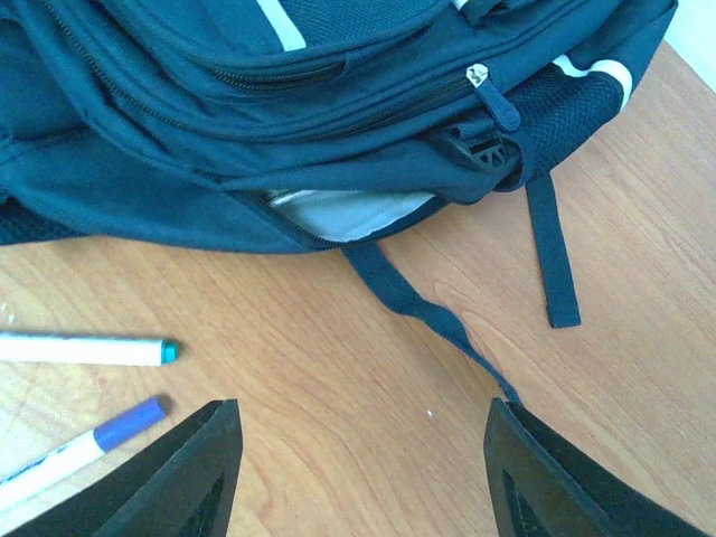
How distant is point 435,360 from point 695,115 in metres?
0.380

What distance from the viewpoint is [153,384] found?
222 mm

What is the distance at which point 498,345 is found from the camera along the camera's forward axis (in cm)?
28.9

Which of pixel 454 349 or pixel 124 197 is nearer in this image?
pixel 124 197

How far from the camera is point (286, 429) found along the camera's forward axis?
236 millimetres

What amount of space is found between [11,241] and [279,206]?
12.9 cm

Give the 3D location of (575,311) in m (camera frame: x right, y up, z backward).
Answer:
(0.154, -0.031, -0.310)

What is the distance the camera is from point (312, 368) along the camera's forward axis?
248 millimetres

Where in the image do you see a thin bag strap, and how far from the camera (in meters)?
[431,313], 0.277 meters

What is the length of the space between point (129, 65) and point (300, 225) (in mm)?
95

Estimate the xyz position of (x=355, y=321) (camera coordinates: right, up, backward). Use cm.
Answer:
(-0.2, -3.2, -26.3)

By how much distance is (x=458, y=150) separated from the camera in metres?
0.220

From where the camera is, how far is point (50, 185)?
0.182m

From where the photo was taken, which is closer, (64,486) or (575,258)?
(64,486)

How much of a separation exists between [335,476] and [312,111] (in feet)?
0.615

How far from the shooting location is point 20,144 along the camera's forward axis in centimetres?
17.9

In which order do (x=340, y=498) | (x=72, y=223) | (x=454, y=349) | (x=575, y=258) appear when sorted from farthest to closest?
(x=575, y=258)
(x=454, y=349)
(x=340, y=498)
(x=72, y=223)

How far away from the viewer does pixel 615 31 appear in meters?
0.257
